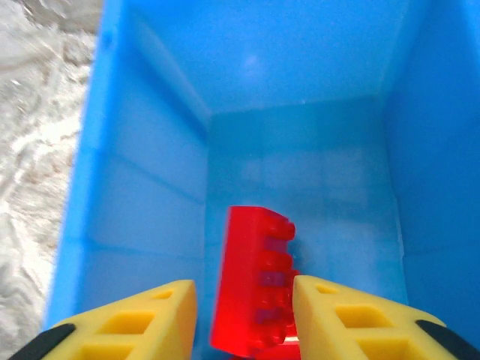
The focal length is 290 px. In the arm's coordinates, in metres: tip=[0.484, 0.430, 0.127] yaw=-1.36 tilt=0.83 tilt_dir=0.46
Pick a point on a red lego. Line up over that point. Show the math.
Red lego: pixel (253, 322)
Going straight down, the gripper lands at: (270, 290)
Gap right in the image ≈ -0.007 m
Gap up in the image ≈ -0.013 m
Image right, in the arm's axes = (cos(yaw), sin(yaw)) = (cos(-1.36), sin(-1.36)) = (0.209, -0.978)
Image up, in the arm's axes = (-sin(yaw), cos(yaw)) = (0.978, 0.209)
Move = gap right × image right + gap up × image up = -0.007 × (0.209, -0.978) + (-0.013) × (0.978, 0.209) = (-0.014, 0.004) m
Goal = tip + move = (0.484, 0.430) + (-0.014, 0.004) = (0.470, 0.434) m
Distance to move = √((-0.014)² + 0.004²) = 0.015 m
Lined up before the move (within 0.02 m)? 0.015 < 0.02, so yes
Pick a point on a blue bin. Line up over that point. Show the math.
Blue bin: pixel (328, 114)
Going straight down, the gripper lands at: (270, 290)
Gap right in the image ≈ 0.039 m
Gap up in the image ≈ 0.116 m
Image right, in the arm's axes = (cos(yaw), sin(yaw)) = (cos(-1.36), sin(-1.36)) = (0.209, -0.978)
Image up, in the arm's axes = (-sin(yaw), cos(yaw)) = (0.978, 0.209)
Move = gap right × image right + gap up × image up = 0.039 × (0.209, -0.978) + 0.116 × (0.978, 0.209) = (0.122, -0.014) m
Goal = tip + move = (0.484, 0.430) + (0.122, -0.014) = (0.606, 0.416) m
Distance to move = √(0.122² + (-0.014)²) = 0.123 m
Lined up before the move (within 0.02 m)? 0.123 ≥ 0.02, so no
